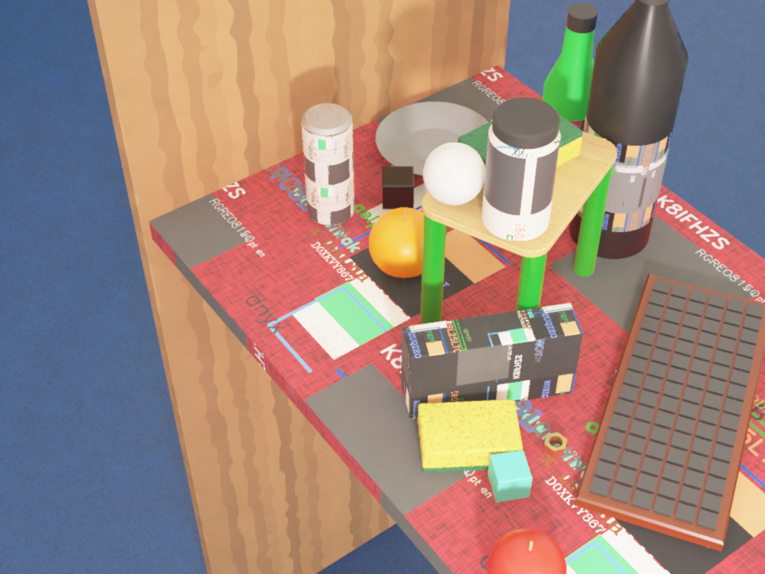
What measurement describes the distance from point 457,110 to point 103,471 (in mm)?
1136

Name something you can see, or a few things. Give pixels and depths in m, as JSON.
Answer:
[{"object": "block", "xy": [509, 476], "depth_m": 1.022}, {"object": "sponge", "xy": [466, 434], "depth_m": 1.054}]

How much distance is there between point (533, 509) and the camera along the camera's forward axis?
103.3 cm

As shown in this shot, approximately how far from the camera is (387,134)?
1385 millimetres

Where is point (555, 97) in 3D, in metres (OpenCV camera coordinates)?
(0.182, -0.199, 1.227)

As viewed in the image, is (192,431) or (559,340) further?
(192,431)

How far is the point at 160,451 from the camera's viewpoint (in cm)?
221.8

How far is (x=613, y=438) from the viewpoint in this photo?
106.7 cm

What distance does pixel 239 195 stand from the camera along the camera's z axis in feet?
4.365

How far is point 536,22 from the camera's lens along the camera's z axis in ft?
10.637

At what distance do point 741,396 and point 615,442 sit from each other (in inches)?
5.41

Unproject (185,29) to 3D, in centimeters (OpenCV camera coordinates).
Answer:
(-19.9, -25.9, 117.6)

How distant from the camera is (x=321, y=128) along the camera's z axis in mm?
1200

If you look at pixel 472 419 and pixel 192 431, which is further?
pixel 192 431

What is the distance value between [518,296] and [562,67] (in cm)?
27.3

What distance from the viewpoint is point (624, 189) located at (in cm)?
118.6

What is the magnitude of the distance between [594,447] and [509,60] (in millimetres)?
2188

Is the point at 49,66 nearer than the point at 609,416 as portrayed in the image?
No
